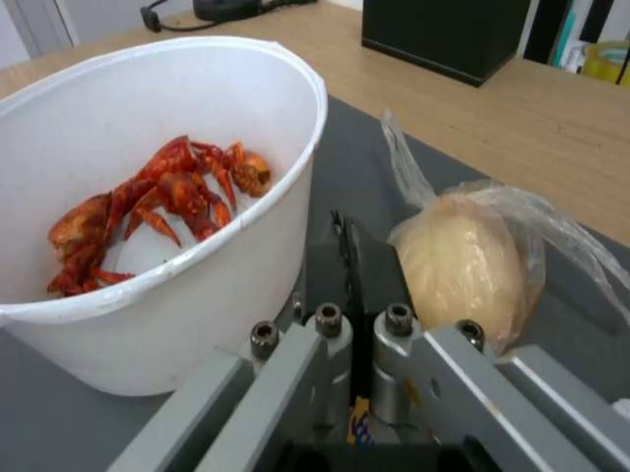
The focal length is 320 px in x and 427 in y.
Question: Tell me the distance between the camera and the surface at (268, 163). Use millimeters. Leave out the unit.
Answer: 292

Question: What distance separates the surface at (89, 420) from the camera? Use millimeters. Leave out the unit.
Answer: 200

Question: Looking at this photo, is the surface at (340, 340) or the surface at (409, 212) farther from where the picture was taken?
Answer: surface at (409, 212)

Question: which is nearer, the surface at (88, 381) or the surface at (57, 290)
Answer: surface at (88, 381)

